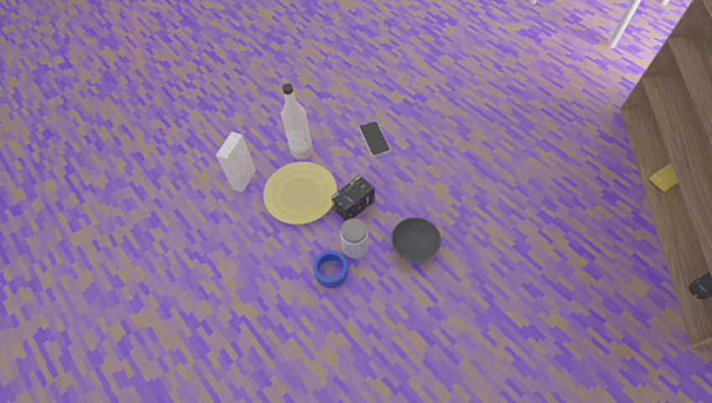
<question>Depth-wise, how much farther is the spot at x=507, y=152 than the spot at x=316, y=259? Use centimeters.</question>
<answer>23 cm</answer>
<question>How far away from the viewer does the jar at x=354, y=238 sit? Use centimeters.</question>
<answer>125 cm</answer>
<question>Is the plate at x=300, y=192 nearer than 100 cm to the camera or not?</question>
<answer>No</answer>
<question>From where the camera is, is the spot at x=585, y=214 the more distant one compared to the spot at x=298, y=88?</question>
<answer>No</answer>
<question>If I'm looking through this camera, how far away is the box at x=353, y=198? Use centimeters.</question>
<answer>136 cm</answer>
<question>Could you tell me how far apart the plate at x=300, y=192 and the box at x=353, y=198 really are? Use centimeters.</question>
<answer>21 cm</answer>
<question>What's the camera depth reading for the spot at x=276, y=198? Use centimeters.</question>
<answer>146 cm</answer>
